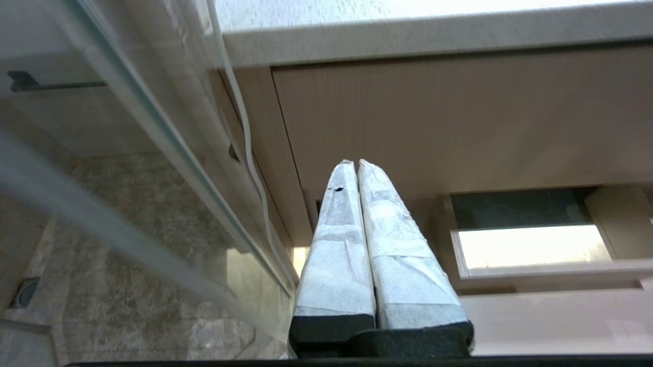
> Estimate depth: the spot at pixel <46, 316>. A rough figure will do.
Around 97 centimetres.
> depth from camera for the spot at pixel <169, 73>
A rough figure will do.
Around 32 centimetres.
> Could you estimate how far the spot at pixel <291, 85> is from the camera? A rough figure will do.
Around 40 centimetres.
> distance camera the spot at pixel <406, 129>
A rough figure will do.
Around 48 centimetres.
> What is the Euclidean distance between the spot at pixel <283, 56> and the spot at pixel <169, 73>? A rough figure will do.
Around 11 centimetres.
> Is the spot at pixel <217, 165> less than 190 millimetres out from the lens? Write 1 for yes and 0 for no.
0
